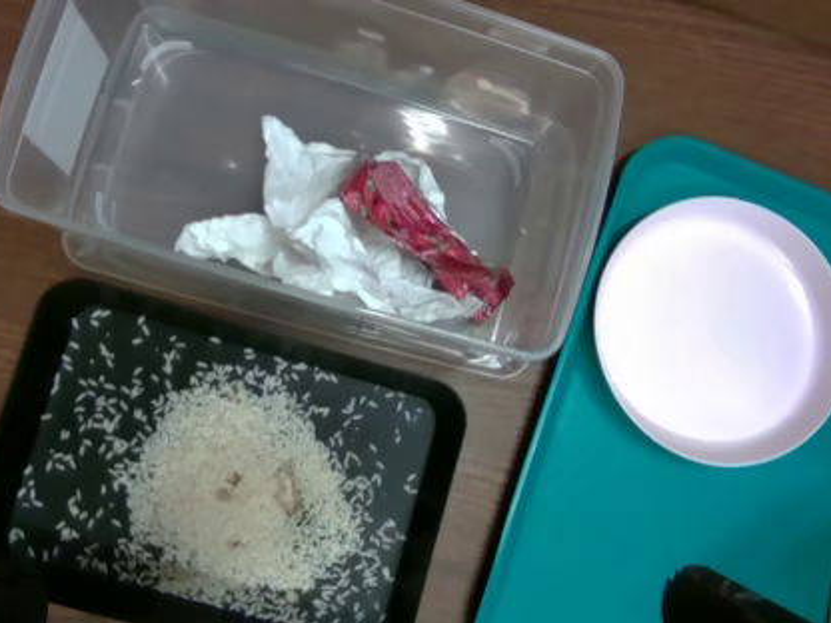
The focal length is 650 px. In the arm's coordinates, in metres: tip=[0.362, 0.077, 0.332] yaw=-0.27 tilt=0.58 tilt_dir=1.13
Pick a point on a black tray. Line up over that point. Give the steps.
Black tray: pixel (82, 590)
Where the gripper would land: (299, 468)
Offset right in the picture ~ -0.136 m
Offset up in the picture ~ -0.076 m
Picture right, in the arm's axes = (cos(yaw), sin(yaw)) = (cos(-0.27), sin(-0.27)) = (0.964, -0.267)
Picture up, in the arm's axes = (-sin(yaw), cos(yaw)) = (0.267, 0.964)
Move = offset right * picture right + offset up * picture up = -0.136 * (0.964, -0.267) + (-0.076) * (0.267, 0.964) = (-0.151, -0.037) m
Target = tip + move = (0.362, 0.077) + (-0.151, -0.037) = (0.211, 0.040) m
Length of the move = sqrt((-0.151)**2 + (-0.037)**2) = 0.155 m
Lined up before moving (within 0.02 m)? 0.155 >= 0.02, so no
